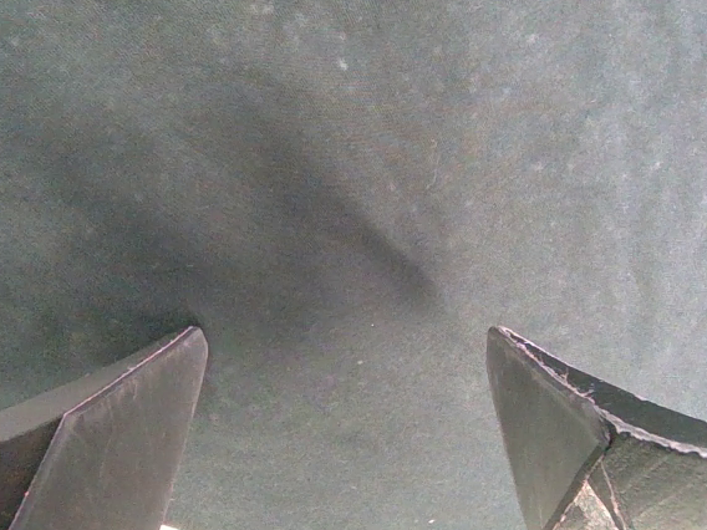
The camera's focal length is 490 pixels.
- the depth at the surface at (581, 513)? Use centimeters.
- 8.3 centimeters.
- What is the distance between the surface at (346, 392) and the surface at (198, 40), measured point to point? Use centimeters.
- 12.3 centimeters.
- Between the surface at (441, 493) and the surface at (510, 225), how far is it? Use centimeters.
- 12.4 centimeters.
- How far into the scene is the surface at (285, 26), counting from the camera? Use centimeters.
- 12.7 centimeters.
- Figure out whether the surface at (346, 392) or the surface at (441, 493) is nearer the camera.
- The surface at (346, 392).
